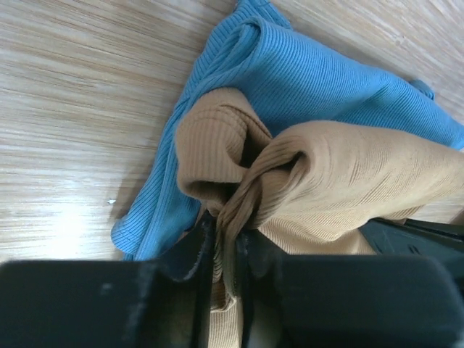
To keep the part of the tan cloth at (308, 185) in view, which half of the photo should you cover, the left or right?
left

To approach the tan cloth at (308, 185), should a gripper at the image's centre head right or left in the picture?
right

